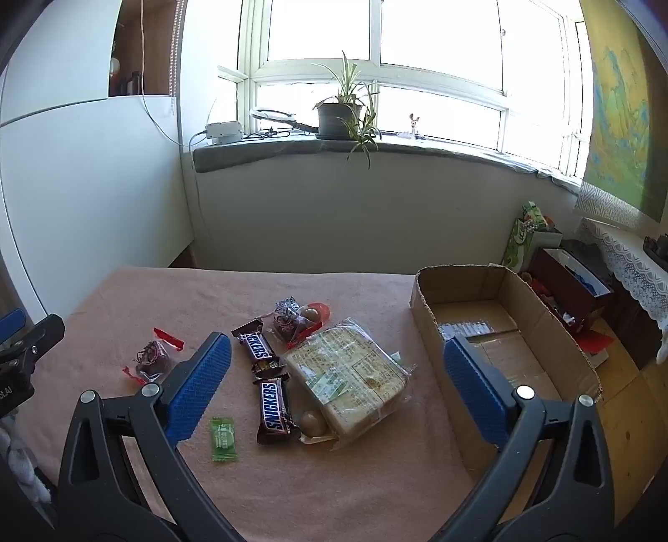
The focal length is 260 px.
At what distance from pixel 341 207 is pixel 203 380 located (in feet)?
2.373

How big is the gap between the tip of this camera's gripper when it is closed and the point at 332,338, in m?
0.131

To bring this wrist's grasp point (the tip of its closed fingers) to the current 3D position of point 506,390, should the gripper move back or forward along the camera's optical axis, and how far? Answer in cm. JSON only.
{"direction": "back", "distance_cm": 6.8}

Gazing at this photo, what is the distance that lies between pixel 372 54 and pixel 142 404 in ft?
5.304

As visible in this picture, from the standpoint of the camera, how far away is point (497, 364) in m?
0.252

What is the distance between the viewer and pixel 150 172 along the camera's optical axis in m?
0.541

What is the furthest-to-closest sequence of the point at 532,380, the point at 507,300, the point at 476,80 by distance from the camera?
1. the point at 476,80
2. the point at 507,300
3. the point at 532,380

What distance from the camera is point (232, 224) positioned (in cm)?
78.4

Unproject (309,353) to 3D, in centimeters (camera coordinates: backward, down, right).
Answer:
(-24.5, 9.0, -2.6)

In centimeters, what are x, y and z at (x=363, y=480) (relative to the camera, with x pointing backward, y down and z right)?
(-15.7, 18.1, 2.3)

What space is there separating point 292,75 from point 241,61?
0.318 meters

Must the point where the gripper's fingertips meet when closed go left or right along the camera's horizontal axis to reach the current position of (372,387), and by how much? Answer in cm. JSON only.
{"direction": "right", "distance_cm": 3.1}

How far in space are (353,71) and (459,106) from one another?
100.3cm

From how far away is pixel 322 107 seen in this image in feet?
2.160

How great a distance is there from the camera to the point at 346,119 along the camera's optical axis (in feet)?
2.123

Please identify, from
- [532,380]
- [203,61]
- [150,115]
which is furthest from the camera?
[203,61]

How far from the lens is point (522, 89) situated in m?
1.073

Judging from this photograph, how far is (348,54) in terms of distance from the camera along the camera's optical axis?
1.096m

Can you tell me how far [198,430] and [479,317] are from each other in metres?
0.381

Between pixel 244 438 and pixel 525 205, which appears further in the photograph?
pixel 525 205

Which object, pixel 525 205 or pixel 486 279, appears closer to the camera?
pixel 486 279

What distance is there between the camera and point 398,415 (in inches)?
8.44

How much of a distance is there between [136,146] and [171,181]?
19.9 cm

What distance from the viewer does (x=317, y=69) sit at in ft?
3.679

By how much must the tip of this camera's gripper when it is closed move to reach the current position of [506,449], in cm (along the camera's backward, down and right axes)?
(8.9, 0.9, 4.1)

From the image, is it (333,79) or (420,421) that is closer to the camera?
(420,421)

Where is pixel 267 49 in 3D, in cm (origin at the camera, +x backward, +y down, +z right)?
(-105.2, -122.1, -38.7)
